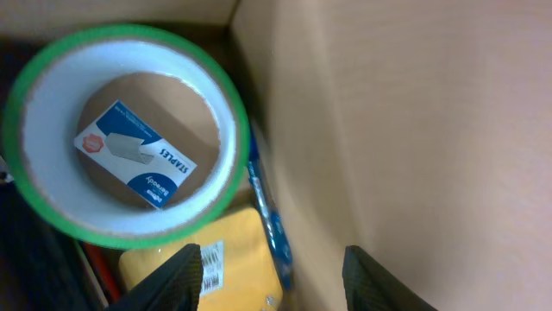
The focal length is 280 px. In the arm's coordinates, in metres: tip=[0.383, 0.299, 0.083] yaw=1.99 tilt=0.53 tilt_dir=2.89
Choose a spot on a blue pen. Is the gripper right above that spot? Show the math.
Blue pen: at (279, 244)
Spot straight below the gripper: (230, 211)
Gap right in the image ~ 0.031 m
Gap up in the image ~ -0.022 m
Image right, in the arm's axes = (cos(yaw), sin(yaw)) = (cos(1.99), sin(1.99)) = (-0.407, 0.913)
Image up, in the arm's axes = (-sin(yaw), cos(yaw)) = (-0.913, -0.407)
Move = gap right * image right + gap up * image up = 0.031 * (-0.407, 0.913) + (-0.022) * (-0.913, -0.407) = (0.007, 0.037) m
New position = tip + move = (0.383, 0.299) + (0.007, 0.037) = (0.390, 0.336) m
Distance to move = sqrt(0.007**2 + 0.037**2) = 0.038 m
Lined up (within 0.02 m)? 0.038 >= 0.02, so no
